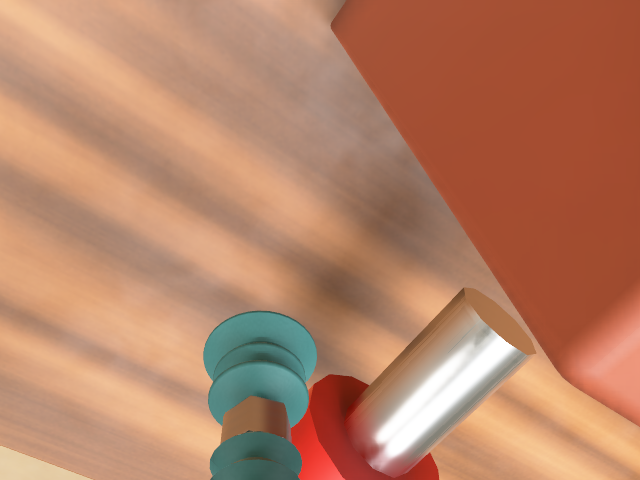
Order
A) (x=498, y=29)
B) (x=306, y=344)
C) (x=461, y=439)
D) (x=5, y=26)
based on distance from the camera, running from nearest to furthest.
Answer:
(x=498, y=29) → (x=306, y=344) → (x=5, y=26) → (x=461, y=439)

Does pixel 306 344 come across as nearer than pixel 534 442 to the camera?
Yes

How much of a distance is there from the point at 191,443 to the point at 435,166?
238 millimetres

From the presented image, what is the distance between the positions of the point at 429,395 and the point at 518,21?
11.2 centimetres

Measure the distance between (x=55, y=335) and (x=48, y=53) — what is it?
0.114 metres

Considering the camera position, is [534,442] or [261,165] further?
[534,442]

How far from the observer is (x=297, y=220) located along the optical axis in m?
0.210

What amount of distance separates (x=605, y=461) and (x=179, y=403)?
221 mm

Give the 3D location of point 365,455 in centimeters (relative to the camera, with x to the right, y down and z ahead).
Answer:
(1.3, 6.3, 16.0)

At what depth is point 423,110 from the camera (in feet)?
0.237

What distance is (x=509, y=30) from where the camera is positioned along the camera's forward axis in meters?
0.063

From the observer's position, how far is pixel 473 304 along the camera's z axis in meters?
0.149

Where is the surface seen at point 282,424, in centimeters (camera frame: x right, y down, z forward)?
(-0.7, 3.3, 9.9)

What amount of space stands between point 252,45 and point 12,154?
9.2 cm

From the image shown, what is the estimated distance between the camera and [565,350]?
34 millimetres

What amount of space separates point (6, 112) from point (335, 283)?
0.133 m

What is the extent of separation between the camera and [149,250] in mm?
211

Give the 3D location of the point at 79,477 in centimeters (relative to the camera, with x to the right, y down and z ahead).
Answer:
(-61.1, 60.4, 139.8)

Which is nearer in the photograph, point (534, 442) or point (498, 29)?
point (498, 29)

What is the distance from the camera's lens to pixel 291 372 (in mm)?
107

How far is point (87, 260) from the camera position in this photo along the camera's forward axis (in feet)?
0.694

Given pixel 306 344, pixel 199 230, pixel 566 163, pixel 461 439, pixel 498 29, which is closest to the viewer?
pixel 566 163

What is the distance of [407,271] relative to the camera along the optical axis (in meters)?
0.224
